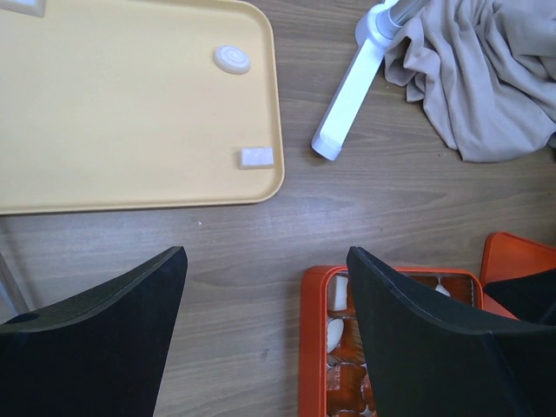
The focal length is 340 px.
> how far is the beige cloth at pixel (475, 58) in front of gripper along the direction its pointing
338 millimetres.
> Where's the beige cloth relative to the claw, left or right?
Right.
> How far away from the viewer does the orange tray at pixel (340, 387) sit?
345 millimetres.
